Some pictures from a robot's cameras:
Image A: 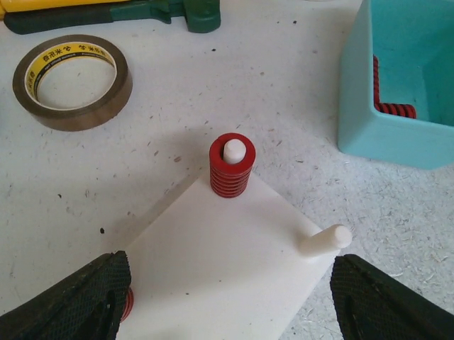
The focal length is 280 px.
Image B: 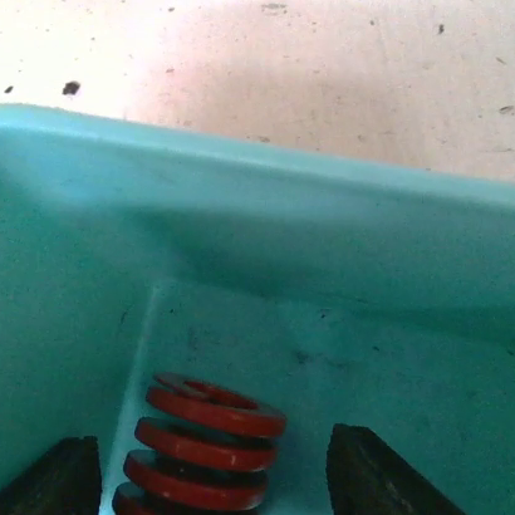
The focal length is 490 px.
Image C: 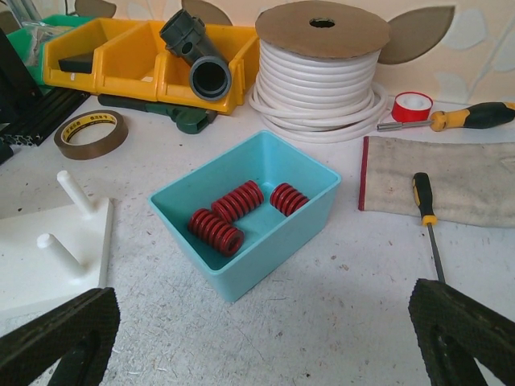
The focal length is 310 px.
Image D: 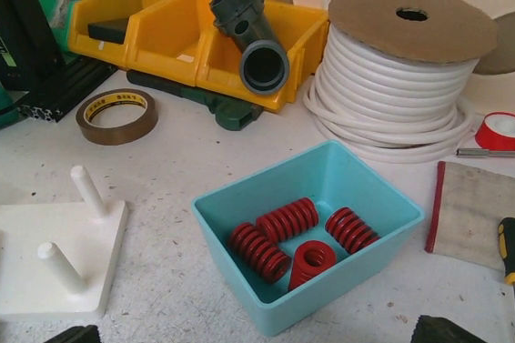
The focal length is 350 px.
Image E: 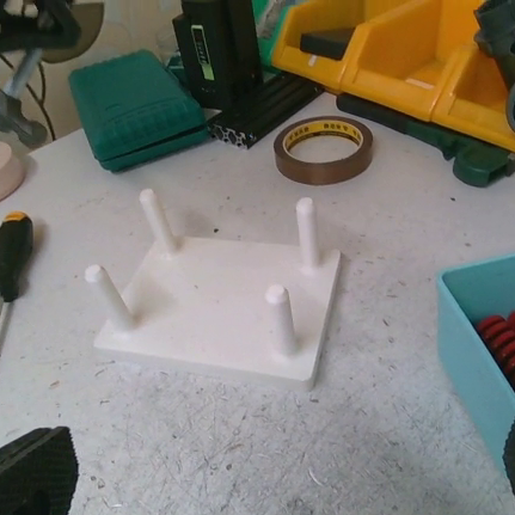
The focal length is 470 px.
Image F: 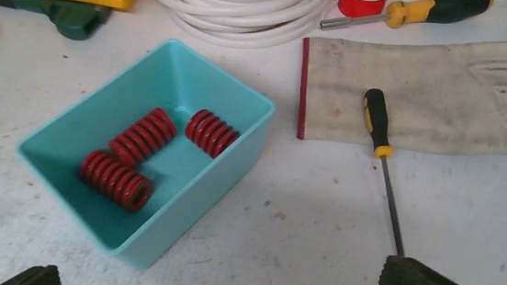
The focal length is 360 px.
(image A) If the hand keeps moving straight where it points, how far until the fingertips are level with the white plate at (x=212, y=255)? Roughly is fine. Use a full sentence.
The fingertips would come level with the white plate at (x=212, y=255) after a forward move of 92 millimeters.
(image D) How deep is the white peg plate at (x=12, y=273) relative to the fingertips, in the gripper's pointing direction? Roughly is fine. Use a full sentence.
Projected onto the approach axis, the distance from the fingertips to the white peg plate at (x=12, y=273) comes to 174 millimeters.
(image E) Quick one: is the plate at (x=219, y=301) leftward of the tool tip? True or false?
true
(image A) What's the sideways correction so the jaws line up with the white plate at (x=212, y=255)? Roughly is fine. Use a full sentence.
Measured sideways from the fingers, the position of the white plate at (x=212, y=255) is 16 millimeters left.
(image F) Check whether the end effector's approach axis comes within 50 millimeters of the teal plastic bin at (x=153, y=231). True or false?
false
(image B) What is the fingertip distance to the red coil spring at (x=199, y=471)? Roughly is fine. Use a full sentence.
From the fingertips, the distance to the red coil spring at (x=199, y=471) comes to 6 millimeters.
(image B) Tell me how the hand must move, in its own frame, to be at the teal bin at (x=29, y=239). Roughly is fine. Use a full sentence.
Reaching the teal bin at (x=29, y=239) means the fingers travel 27 millimeters left, 46 millimeters up and 3 millimeters back.
